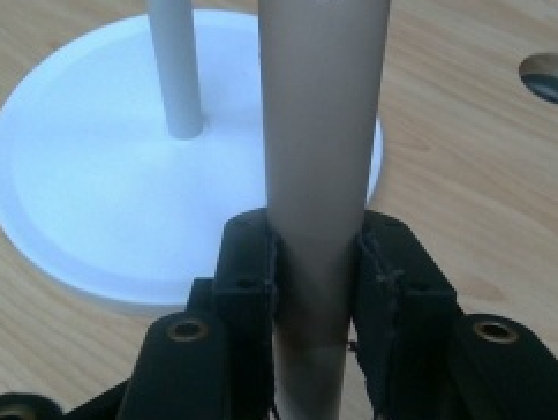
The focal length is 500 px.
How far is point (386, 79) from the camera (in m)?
0.309
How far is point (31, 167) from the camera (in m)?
0.256
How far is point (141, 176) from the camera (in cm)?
25.4
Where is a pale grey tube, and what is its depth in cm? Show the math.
Position in the image: (185, 100)
Edge pixels: (155, 47), (194, 43)
Apparent span = √((194 − 155)² + (47 − 43)²) = 39 px
Physical span ≈ 1.8 cm
Depth = focal length × physical span ÷ apparent span = 500 × 1.8 ÷ 39 = 23.1 cm
